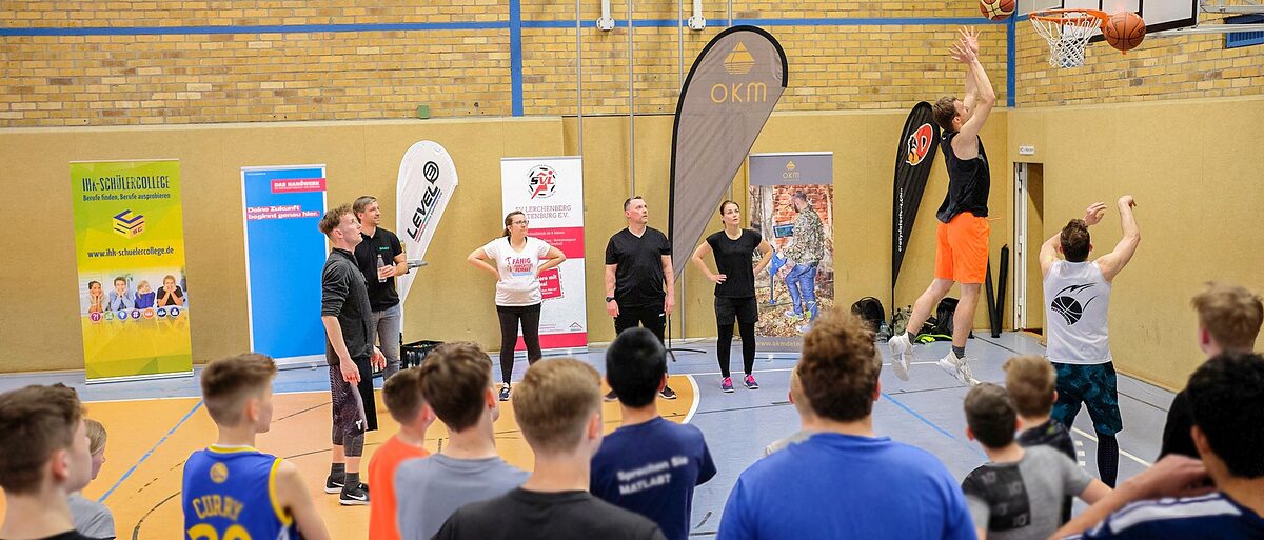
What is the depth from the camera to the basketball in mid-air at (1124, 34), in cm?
740.6
